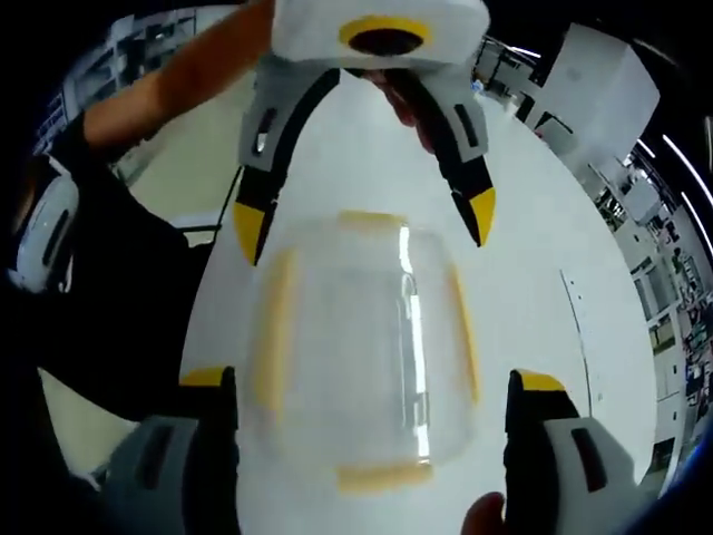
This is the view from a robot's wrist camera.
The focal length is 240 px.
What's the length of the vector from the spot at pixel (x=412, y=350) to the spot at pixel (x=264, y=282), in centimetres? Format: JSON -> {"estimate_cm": 18.0}
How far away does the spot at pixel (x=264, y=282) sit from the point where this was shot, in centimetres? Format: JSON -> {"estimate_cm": 24.9}
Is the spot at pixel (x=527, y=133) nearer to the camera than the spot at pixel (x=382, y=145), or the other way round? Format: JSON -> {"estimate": "spot at pixel (x=382, y=145)"}
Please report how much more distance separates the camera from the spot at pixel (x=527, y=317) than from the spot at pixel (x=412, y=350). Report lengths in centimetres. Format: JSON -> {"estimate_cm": 4.5}
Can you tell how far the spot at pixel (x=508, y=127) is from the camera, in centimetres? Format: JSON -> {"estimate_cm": 81.5}
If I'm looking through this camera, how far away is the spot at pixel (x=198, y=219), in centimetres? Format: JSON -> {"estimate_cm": 47.9}
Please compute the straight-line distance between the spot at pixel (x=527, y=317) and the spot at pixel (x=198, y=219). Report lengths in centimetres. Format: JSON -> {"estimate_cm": 72.5}
